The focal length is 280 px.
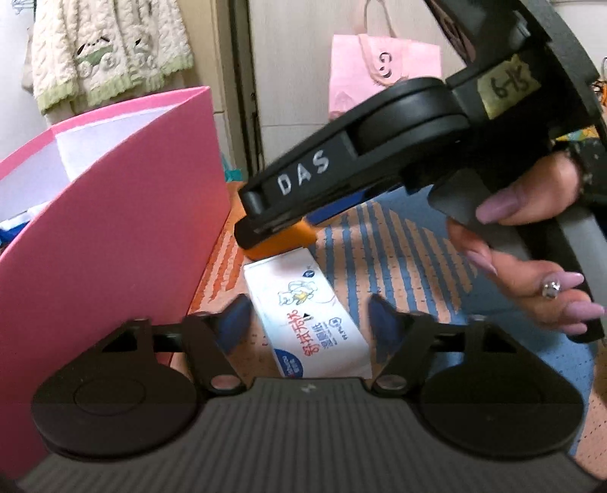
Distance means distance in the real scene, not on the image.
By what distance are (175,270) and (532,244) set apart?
0.565 ft

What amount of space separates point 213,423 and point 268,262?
4.78 inches

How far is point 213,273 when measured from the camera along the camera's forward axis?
0.185 m

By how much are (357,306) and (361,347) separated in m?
0.044

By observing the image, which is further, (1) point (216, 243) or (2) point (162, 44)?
(2) point (162, 44)

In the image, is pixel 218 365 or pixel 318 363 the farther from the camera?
pixel 318 363

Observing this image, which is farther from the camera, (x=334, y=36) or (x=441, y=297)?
(x=334, y=36)

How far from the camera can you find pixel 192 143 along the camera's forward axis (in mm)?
158

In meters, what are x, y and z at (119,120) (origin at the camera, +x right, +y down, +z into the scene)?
(-0.160, -0.097, 0.190)

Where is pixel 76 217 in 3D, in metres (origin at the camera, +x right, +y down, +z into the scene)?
(-0.076, -0.005, 0.071)

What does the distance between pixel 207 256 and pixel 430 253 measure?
162mm

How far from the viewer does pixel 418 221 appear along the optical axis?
0.225m

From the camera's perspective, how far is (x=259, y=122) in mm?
891

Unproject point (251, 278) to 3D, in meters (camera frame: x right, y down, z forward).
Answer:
(-0.031, 0.025, 0.156)

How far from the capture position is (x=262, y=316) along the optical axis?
0.135 m

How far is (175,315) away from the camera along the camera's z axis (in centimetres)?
14.3

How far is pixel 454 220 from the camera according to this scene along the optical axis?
10.6 centimetres

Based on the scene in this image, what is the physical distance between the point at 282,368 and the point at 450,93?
0.391 feet

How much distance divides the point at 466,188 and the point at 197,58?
1082 millimetres

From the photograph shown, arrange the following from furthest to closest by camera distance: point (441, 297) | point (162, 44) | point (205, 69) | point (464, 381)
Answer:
point (205, 69), point (162, 44), point (441, 297), point (464, 381)

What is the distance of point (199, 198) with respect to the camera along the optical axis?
0.177 m

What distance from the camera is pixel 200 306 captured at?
16.4cm

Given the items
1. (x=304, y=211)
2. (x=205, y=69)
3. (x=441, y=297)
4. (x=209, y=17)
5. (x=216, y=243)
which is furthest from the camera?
(x=205, y=69)
